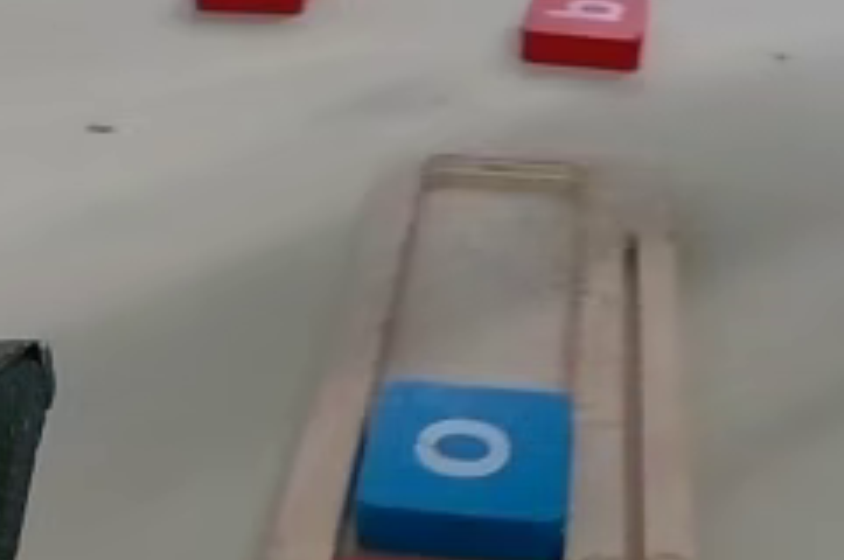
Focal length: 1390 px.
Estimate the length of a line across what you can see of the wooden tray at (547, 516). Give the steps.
True span ≈ 6.7 cm
Opposite edges: (283, 487), (690, 533)
Span in pixels = √((690 − 283)² + (533 − 487)²) = 410 px
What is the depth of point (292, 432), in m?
0.247
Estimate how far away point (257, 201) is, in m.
0.314
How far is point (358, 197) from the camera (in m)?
0.315
